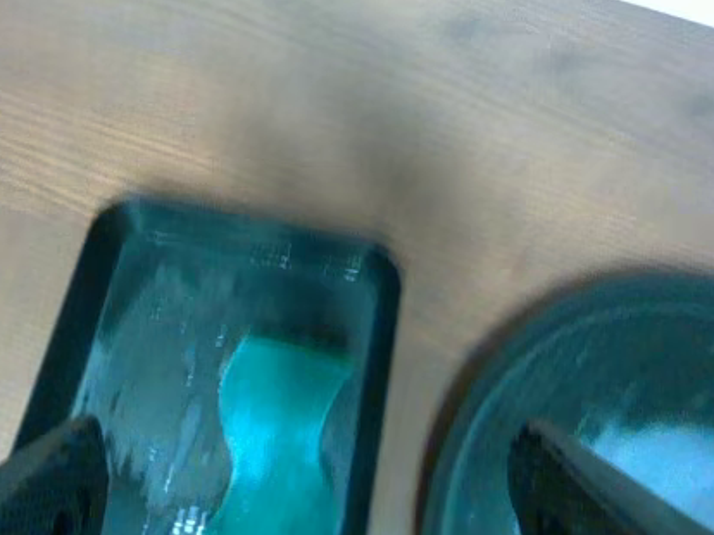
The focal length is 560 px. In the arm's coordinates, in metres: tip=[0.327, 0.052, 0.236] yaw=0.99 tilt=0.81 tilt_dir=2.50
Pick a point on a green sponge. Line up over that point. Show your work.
Green sponge: at (280, 513)
Spot straight below the gripper: (278, 453)
Offset right in the picture ≈ 0.002 m
Offset up in the picture ≈ -0.030 m
Picture right, in the arm's axes = (cos(yaw), sin(yaw)) = (cos(0.99), sin(0.99)) = (0.549, 0.836)
Picture up, in the arm's axes = (-sin(yaw), cos(yaw)) = (-0.836, 0.549)
Move = offset right × picture right + offset up × picture up = 0.002 × (0.549, 0.836) + (-0.030) × (-0.836, 0.549) = (0.026, -0.015) m
New position = tip + move = (0.327, 0.052) + (0.026, -0.015) = (0.353, 0.037) m
Distance to move = √(0.026² + (-0.015)²) = 0.030 m
Lined up before the move (within 0.02 m)? 0.030 ≥ 0.02, so no
